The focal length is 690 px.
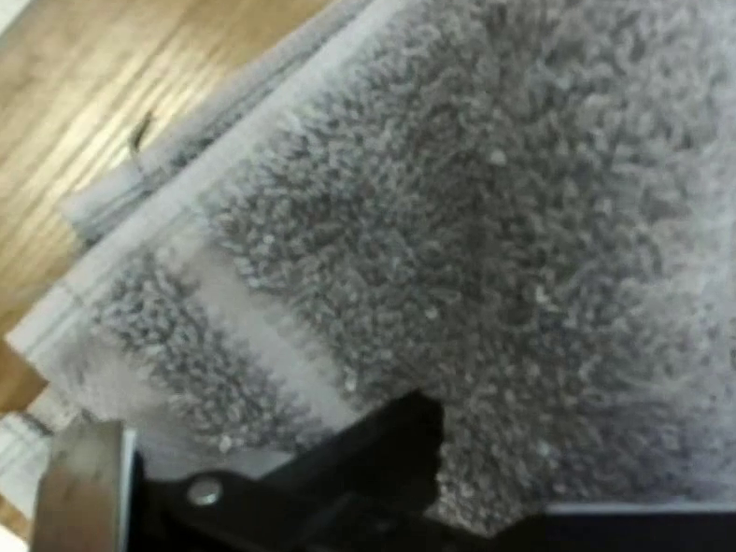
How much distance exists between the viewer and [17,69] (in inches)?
5.30

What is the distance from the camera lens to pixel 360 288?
0.14 meters

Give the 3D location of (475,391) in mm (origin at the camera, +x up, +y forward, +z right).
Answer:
(-22, 130, 21)

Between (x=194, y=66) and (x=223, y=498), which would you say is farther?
(x=194, y=66)

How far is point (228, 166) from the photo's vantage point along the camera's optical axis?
0.13 metres

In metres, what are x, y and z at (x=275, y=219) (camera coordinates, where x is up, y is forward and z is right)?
(0.011, 0.133, -0.017)

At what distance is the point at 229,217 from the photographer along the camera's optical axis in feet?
0.43

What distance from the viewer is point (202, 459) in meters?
0.14

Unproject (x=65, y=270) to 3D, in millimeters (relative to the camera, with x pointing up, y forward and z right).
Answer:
(1, 138, -56)

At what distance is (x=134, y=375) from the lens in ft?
0.45

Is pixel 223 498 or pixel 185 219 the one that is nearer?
pixel 223 498

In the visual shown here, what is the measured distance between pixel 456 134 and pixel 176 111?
0.05m

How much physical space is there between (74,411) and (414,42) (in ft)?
0.31

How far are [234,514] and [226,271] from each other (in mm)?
54

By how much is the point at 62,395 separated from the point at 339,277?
5.7 centimetres

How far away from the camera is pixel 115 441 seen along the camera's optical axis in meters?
0.10

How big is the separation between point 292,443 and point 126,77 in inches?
2.99

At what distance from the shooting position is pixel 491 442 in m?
0.12

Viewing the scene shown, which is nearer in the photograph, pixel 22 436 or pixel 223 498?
pixel 223 498

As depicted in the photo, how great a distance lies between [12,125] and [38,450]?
61mm

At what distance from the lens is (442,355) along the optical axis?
13.6 cm
